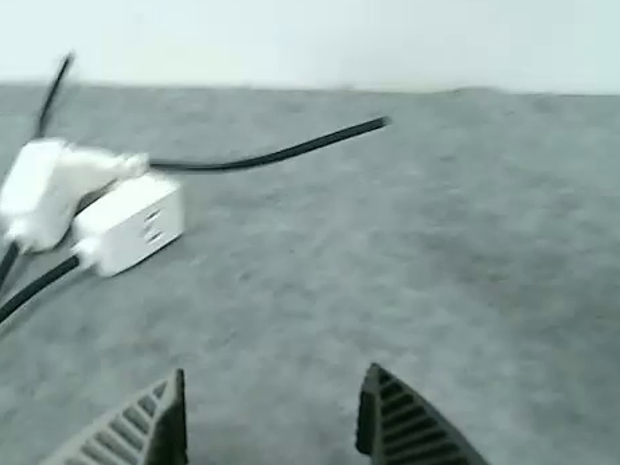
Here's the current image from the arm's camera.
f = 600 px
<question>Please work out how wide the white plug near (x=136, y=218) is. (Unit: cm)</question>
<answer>3.4 cm</answer>
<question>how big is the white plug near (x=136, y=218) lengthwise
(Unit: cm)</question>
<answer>5.6 cm</answer>
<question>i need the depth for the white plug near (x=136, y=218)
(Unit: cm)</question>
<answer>26.6 cm</answer>
